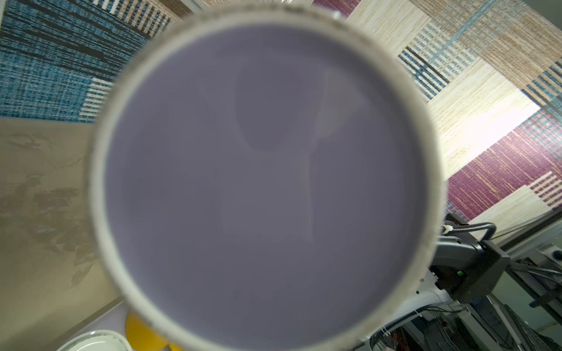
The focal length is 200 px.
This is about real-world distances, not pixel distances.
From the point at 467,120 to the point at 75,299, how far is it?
952mm

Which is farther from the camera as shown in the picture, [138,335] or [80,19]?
[80,19]

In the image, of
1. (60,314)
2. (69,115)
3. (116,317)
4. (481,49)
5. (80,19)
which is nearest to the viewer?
(60,314)

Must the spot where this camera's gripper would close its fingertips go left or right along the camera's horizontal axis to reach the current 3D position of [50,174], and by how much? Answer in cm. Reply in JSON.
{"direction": "left", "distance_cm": 40.1}

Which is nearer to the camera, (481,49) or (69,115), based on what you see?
(69,115)

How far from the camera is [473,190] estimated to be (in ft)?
1.942

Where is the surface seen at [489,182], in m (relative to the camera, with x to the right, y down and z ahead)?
(0.647, 0.035, 0.578)

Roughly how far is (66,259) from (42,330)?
8.7 cm

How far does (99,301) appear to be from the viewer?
0.293 meters

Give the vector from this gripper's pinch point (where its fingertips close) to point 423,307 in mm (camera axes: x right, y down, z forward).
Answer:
(297, 197, 283)

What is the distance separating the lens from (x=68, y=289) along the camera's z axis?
0.911 feet

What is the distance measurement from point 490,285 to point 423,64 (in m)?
0.553

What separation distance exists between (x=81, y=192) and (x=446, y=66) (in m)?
0.956

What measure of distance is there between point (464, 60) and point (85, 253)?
982mm

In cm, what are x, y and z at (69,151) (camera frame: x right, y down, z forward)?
(-42.2, -3.6, 41.4)

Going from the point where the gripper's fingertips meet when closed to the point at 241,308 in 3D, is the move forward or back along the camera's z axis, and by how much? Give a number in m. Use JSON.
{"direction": "back", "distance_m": 0.048}

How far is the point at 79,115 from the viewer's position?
1.637 ft

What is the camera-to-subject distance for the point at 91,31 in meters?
0.404

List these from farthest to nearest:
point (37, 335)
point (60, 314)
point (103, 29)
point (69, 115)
1. point (69, 115)
2. point (103, 29)
3. point (60, 314)
4. point (37, 335)

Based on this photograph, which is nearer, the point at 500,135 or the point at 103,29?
the point at 103,29

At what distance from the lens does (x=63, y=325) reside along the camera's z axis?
0.833ft

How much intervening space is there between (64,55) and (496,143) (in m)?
1.088

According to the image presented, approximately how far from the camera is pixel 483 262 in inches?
12.61

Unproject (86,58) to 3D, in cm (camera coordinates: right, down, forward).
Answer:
(-40.2, -22.7, 43.1)

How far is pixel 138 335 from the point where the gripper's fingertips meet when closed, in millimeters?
308

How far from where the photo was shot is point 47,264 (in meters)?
0.280

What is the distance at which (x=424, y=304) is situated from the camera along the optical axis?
37.4 cm
